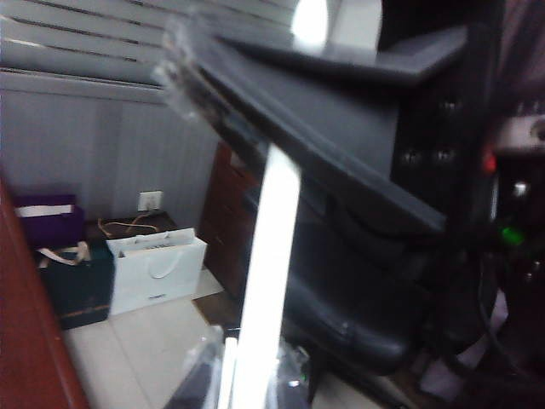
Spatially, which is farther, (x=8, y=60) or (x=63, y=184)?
(x=63, y=184)

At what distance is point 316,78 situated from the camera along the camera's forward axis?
99 mm

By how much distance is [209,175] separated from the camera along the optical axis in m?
1.634

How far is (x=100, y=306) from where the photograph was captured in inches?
53.63

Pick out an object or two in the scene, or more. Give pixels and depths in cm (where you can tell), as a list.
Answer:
- plain white pen (266,282): 9.3 cm
- office chair (358,314)

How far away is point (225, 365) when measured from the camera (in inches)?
3.49

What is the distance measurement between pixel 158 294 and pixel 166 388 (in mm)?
378

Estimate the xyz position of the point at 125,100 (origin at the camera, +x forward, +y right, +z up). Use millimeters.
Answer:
(1273, -505, 343)

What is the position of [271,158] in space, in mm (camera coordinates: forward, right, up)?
(104, -2, 13)

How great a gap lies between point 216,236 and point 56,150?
2.256 feet

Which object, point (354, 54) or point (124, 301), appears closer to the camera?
point (354, 54)

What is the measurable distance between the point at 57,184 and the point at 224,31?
1.375m

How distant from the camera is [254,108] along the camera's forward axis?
0.092 meters

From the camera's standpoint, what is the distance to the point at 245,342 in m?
0.089

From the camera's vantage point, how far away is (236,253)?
1.571 meters

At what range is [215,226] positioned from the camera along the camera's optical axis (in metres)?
1.654

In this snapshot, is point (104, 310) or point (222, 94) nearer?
point (222, 94)

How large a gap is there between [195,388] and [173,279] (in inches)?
59.26
